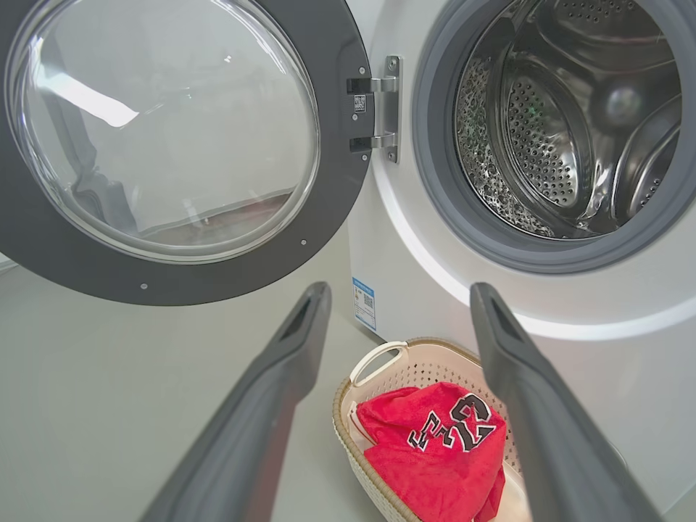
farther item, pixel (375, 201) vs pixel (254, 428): Pixel (375, 201)
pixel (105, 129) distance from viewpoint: 37 cm
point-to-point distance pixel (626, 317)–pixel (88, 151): 57 cm
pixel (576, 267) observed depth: 36 cm
